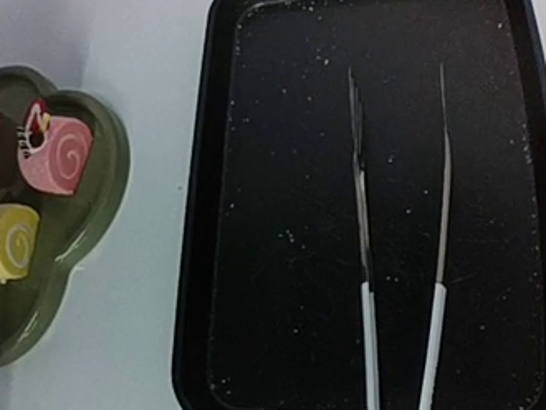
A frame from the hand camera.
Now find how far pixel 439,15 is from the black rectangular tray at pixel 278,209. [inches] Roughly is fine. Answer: 8
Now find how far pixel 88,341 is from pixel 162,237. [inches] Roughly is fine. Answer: 4
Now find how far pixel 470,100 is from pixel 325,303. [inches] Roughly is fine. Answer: 7
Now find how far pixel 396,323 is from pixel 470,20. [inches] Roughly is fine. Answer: 9
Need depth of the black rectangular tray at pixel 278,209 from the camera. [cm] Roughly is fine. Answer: 38
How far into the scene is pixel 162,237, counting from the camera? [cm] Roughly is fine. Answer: 40
